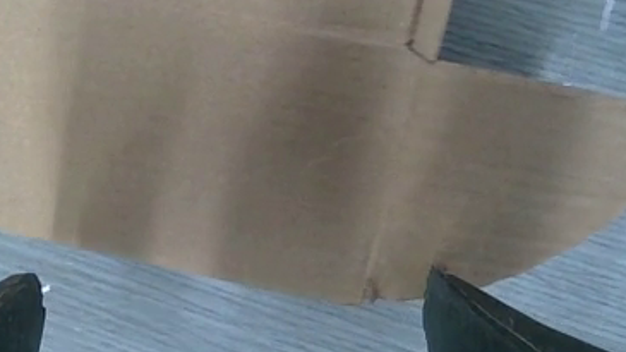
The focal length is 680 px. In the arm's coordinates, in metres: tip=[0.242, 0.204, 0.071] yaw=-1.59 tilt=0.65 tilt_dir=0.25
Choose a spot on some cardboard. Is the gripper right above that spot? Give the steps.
Cardboard: at (129, 19)
Going straight down, the gripper lands at: (226, 284)
Error right in the picture ~ -0.018 m
Error up in the picture ~ 0.057 m
Picture right, in the arm's axes = (cos(yaw), sin(yaw)) = (cos(-1.59), sin(-1.59)) = (-0.019, -1.000)
Picture up, in the arm's axes = (-sin(yaw), cos(yaw)) = (1.000, -0.019)
Move = error right * picture right + error up * picture up = -0.018 * (-0.019, -1.000) + 0.057 * (1.000, -0.019) = (0.057, 0.017) m
Target = tip + move = (0.242, 0.204) + (0.057, 0.017) = (0.299, 0.221) m
Distance to move = sqrt(0.057**2 + 0.017**2) = 0.059 m
Lined up (within 0.02 m)? 0.059 >= 0.02, so no
